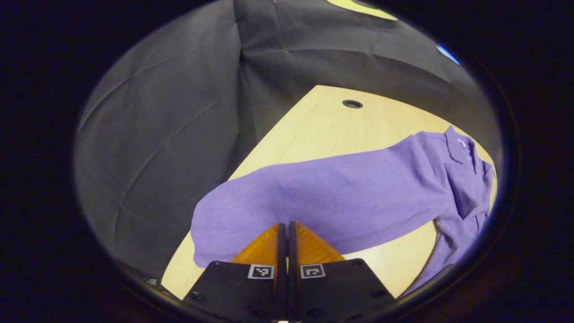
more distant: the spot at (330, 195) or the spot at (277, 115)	The spot at (277, 115)
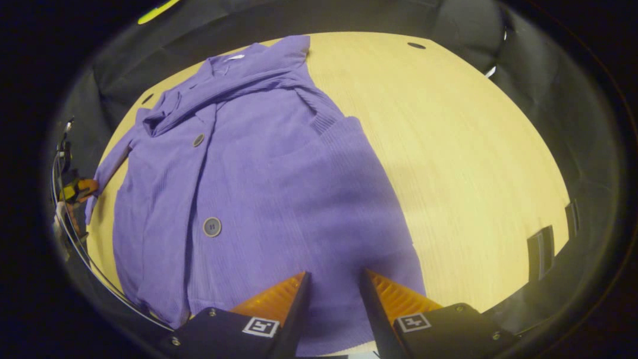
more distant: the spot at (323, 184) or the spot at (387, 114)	The spot at (387, 114)
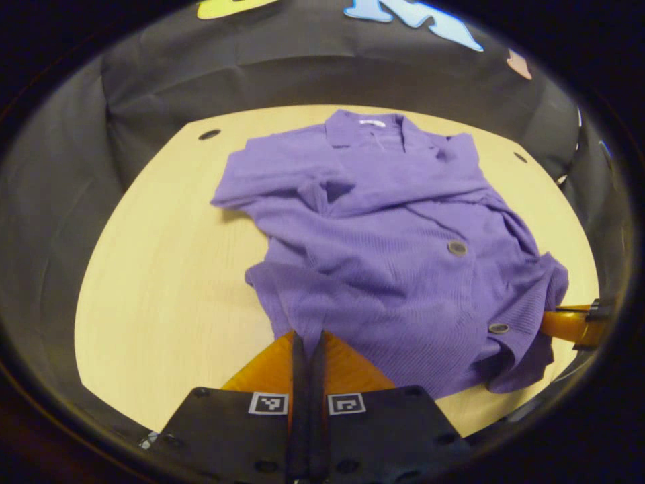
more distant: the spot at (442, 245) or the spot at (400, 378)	The spot at (442, 245)
